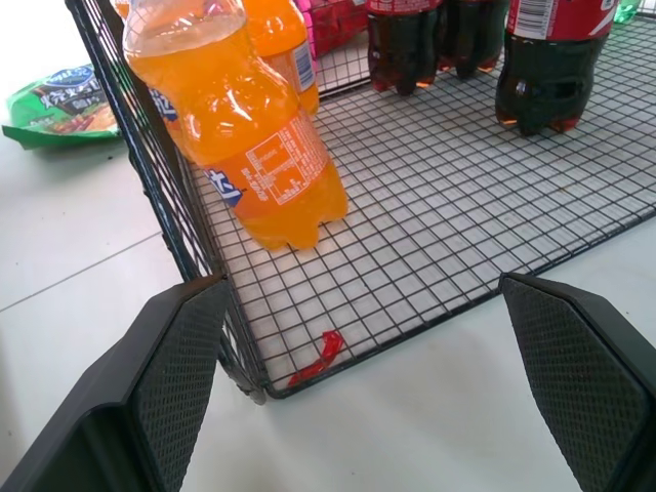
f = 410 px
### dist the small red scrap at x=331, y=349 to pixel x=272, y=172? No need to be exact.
Around 4 inches.

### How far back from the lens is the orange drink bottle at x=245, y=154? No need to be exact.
Around 8 inches.

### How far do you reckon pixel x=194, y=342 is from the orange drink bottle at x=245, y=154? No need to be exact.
Around 5 inches.

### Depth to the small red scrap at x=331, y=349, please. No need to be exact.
Around 7 inches.

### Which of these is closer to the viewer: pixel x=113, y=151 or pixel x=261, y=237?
Pixel x=261, y=237.

